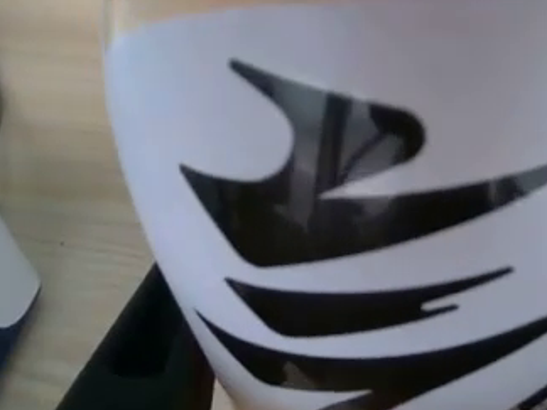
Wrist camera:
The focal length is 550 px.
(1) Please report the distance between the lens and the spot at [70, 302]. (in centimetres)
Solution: The depth is 23.2 cm.
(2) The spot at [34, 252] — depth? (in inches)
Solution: 10.1 in or so.
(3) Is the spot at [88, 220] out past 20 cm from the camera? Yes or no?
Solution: Yes.
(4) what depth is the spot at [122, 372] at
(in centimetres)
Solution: Close to 8.4 cm.
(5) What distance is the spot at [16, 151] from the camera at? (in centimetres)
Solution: 31.3 cm or so.
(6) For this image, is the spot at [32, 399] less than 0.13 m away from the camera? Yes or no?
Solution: No.
